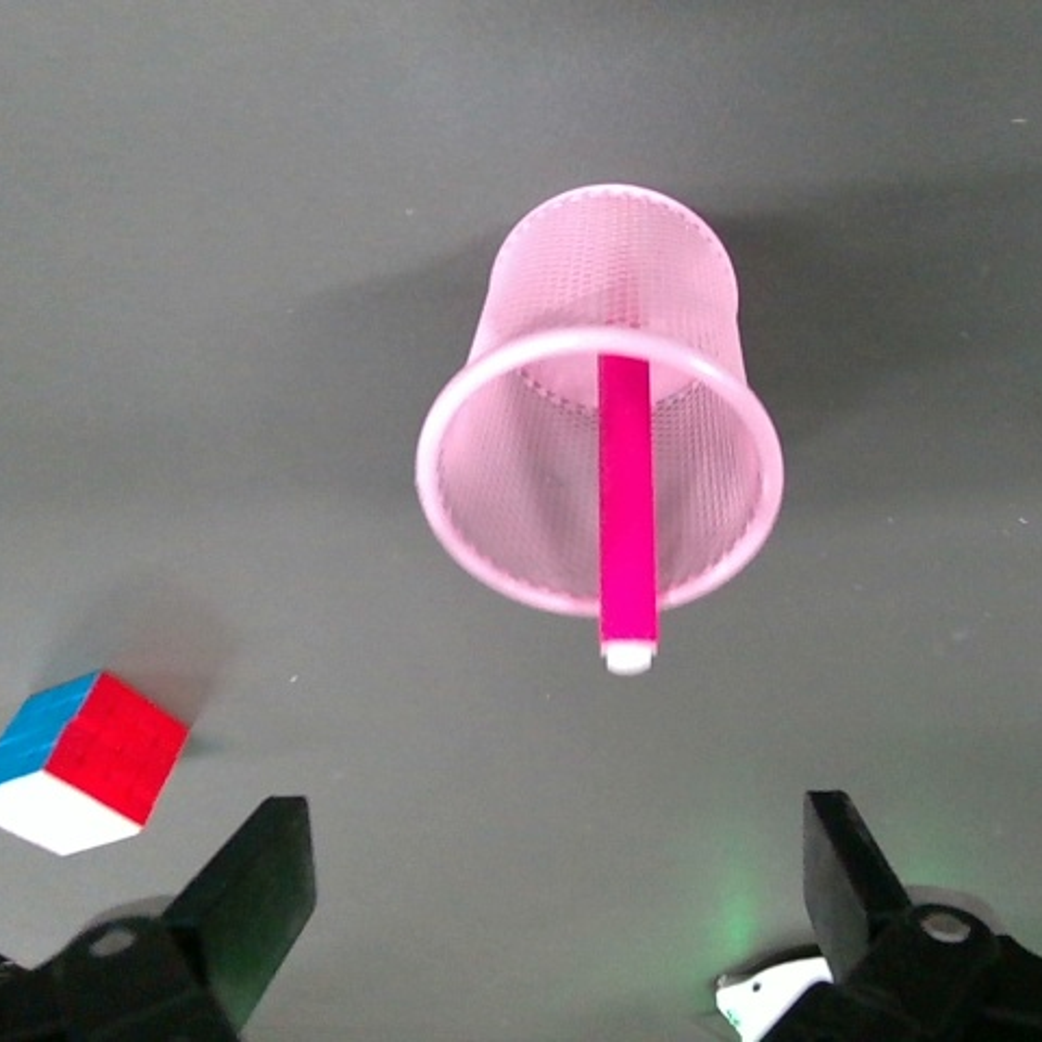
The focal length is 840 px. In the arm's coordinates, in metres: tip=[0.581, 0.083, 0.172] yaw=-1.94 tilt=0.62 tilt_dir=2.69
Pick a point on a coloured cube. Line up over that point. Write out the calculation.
Coloured cube: at (74, 776)
Spot straight below the gripper: (589, 587)
Gap right in the image ≈ -0.254 m
Gap up in the image ≈ -0.183 m
Image right, in the arm's axes = (cos(yaw), sin(yaw)) = (cos(-1.94), sin(-1.94)) = (-0.361, -0.933)
Image up, in the arm's axes = (-sin(yaw), cos(yaw)) = (0.933, -0.361)
Move = gap right · image right + gap up · image up = -0.254 · (-0.361, -0.933) + (-0.183) · (0.933, -0.361) = (-0.079, 0.303) m
Target = tip + move = (0.581, 0.083) + (-0.079, 0.303) = (0.502, 0.386) m
Length of the move = √((-0.079)² + 0.303²) = 0.313 m
Lined up before the move (within 0.02 m)? 0.313 ≥ 0.02, so no
